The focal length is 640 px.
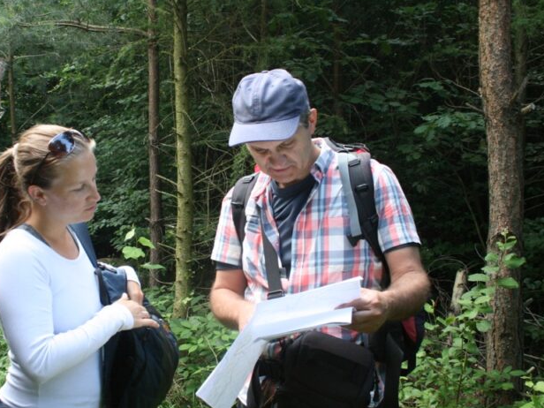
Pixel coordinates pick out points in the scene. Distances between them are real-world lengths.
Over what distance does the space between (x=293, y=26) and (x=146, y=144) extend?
210 centimetres

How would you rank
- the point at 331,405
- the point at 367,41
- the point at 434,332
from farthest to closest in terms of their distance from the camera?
1. the point at 367,41
2. the point at 434,332
3. the point at 331,405

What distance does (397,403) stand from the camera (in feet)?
6.57

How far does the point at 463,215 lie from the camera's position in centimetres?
790

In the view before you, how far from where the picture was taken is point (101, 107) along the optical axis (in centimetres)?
872

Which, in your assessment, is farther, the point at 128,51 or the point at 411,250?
the point at 128,51

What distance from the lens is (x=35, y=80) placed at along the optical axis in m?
8.50

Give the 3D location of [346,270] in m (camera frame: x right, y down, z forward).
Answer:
(0.22, 0.20, 1.97)

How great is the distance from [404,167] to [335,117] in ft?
4.73

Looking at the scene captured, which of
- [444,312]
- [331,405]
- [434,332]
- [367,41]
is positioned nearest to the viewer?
[331,405]

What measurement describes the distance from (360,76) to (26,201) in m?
5.68

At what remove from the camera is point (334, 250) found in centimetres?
196

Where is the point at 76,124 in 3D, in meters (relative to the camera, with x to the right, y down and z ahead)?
(-2.71, -1.10, 8.71)

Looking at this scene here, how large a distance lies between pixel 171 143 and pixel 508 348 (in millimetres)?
4548

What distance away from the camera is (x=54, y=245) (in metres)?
1.91

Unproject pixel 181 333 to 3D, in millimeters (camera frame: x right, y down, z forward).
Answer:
(-598, 852, 4204)

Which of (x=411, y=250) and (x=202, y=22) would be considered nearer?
(x=411, y=250)

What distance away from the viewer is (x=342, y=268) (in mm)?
1960

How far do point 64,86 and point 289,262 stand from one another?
7.48 metres

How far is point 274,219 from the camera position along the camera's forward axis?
2.11 metres

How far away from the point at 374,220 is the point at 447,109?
16.1 ft

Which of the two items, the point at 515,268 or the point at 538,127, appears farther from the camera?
the point at 538,127

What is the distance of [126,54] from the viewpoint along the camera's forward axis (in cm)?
678
